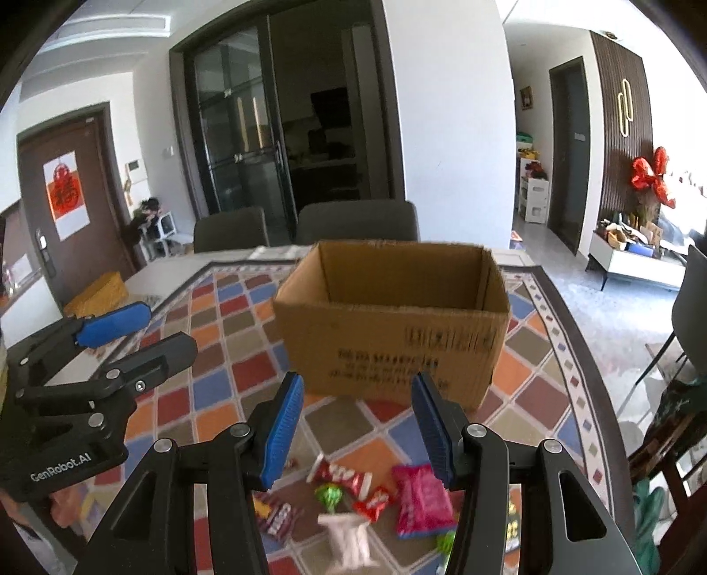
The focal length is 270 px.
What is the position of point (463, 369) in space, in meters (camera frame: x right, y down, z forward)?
(0.105, 0.064, 0.250)

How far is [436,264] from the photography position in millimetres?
345

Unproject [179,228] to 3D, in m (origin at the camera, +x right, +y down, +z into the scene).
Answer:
(-1.467, -0.631, 1.846)

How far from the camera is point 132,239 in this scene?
5.417ft

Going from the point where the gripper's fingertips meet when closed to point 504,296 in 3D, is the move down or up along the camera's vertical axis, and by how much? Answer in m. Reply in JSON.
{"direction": "up", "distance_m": 0.044}

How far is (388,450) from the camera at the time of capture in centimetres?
27.0

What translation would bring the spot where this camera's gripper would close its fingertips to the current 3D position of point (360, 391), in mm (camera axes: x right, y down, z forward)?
(3, 66, 184)

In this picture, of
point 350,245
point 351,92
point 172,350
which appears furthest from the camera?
point 351,92

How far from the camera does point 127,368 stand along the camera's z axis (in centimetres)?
8.4

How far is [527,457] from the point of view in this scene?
0.060 m

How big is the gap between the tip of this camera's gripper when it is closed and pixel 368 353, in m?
0.138

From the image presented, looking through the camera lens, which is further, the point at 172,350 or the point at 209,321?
the point at 209,321

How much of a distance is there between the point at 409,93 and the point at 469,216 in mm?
721

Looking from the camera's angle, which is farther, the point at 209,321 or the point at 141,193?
the point at 141,193

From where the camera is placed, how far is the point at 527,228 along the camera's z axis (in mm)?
2747

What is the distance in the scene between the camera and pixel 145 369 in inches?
3.59

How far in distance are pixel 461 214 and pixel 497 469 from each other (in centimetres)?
147.8

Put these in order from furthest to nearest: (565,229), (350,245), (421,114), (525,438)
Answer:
(565,229)
(421,114)
(350,245)
(525,438)

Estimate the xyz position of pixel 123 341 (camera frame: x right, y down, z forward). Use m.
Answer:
(-0.585, 0.091, 0.492)

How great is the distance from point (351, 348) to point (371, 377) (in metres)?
0.047

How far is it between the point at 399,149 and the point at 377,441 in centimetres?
133.5

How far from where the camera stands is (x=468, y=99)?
96.5 cm

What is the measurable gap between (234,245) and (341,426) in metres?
0.876

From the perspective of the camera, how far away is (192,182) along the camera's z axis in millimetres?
1605

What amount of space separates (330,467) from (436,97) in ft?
4.789

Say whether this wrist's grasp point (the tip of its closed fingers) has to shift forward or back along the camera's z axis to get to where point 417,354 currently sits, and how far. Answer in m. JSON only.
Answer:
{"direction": "forward", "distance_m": 0.123}

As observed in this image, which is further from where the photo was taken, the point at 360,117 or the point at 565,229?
the point at 565,229
